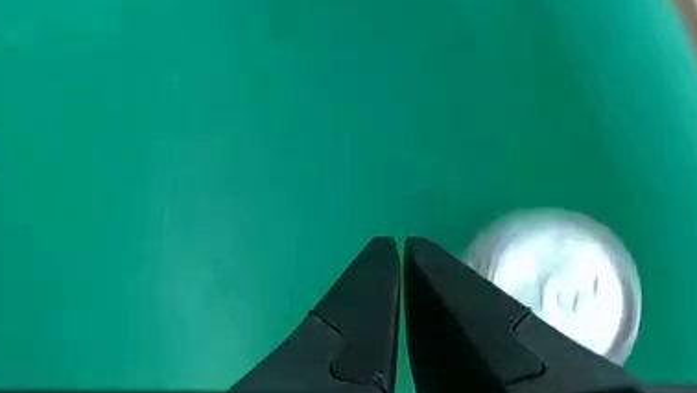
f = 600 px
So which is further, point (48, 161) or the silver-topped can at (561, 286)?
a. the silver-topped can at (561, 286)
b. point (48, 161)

b

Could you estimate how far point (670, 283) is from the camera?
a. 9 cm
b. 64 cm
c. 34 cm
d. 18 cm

c

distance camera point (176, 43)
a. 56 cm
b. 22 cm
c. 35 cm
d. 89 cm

c

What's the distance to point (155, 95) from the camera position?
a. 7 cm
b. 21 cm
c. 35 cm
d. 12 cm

c

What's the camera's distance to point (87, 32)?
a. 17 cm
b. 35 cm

b

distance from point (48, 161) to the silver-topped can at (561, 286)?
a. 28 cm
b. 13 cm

a

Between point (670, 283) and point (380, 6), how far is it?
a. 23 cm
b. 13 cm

a

